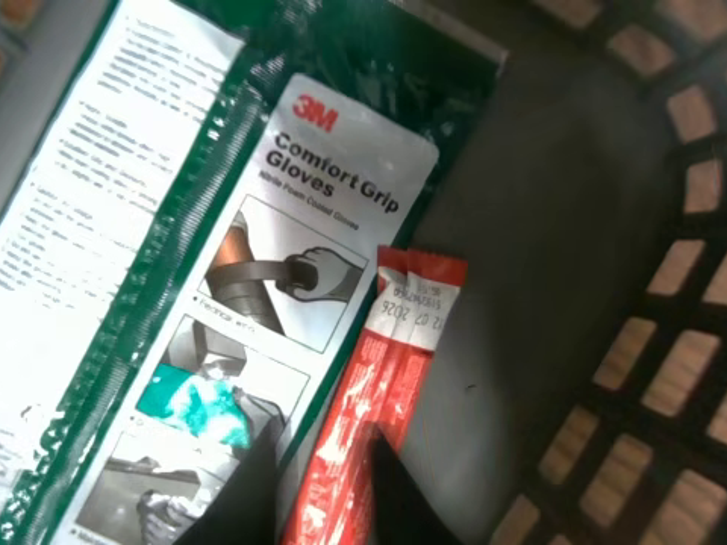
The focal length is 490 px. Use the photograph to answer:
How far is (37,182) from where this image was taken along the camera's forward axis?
6.62 inches

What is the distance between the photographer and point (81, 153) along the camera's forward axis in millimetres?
168

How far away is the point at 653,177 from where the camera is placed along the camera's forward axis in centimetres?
18.5

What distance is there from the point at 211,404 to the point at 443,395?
0.278 ft

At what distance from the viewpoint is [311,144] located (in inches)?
6.83

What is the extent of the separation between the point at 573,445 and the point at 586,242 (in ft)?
0.238

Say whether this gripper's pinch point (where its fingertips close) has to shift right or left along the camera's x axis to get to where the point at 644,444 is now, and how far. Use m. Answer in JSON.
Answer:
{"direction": "right", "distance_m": 0.089}

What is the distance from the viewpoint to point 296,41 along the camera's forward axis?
0.572 feet

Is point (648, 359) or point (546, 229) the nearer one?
point (648, 359)

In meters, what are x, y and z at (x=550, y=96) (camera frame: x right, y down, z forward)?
(0.069, -0.065, 0.187)

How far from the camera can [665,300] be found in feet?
0.554

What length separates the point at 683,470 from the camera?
5.28 inches

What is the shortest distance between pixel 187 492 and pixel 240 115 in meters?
0.137

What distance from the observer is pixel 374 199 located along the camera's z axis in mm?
179

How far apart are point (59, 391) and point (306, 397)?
89 mm

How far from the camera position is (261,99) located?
172mm

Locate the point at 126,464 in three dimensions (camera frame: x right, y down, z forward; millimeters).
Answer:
(-85, 69, 170)

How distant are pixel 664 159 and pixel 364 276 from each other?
0.114m

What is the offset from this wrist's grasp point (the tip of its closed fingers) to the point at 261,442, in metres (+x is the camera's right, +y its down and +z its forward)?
(-0.027, 0.024, 0.070)

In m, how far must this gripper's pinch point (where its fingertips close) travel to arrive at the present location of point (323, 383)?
0.084

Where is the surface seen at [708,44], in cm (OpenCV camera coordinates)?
(10.1, -6.7, 15.1)

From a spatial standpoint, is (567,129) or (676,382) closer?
(676,382)

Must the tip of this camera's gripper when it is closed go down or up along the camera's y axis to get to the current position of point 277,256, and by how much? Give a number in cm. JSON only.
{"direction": "up", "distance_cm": 3.9}

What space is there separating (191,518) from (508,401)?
0.406 feet
